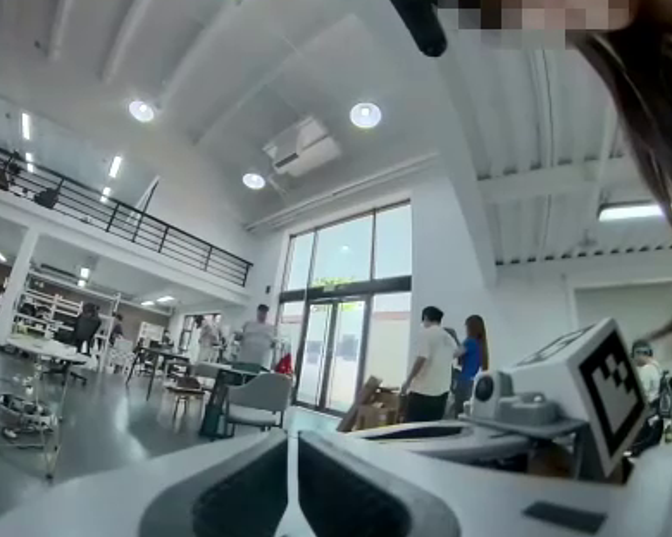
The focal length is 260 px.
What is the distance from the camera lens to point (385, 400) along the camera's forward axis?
350.7 cm

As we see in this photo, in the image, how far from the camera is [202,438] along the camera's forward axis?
188.9 centimetres

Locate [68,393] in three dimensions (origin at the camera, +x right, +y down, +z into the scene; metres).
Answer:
(-2.959, 1.327, 1.762)

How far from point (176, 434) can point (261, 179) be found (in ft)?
16.64

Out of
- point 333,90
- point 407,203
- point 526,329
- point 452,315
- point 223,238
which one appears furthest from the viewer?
point 223,238

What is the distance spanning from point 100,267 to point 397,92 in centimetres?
704.5

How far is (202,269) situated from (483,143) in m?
5.77

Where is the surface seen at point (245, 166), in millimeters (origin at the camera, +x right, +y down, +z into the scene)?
(-2191, -2633, 6150)

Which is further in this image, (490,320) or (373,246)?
(373,246)

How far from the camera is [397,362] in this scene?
4202mm

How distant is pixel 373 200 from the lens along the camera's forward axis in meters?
5.28

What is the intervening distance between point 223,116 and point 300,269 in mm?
3824

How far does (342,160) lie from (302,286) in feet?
9.73

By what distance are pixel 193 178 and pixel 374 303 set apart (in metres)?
5.21

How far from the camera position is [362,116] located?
4.18 metres

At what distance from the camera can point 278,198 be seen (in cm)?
674.5

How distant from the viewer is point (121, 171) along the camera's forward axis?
5178 mm

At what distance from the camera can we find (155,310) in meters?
5.85

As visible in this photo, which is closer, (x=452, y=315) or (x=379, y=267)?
(x=452, y=315)

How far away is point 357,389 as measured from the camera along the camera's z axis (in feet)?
14.40

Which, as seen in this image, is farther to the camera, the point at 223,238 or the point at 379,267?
the point at 223,238

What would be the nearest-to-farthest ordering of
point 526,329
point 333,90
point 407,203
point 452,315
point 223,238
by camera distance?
point 526,329
point 452,315
point 333,90
point 407,203
point 223,238

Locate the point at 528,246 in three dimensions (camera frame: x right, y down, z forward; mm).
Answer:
(2394, -319, 2984)
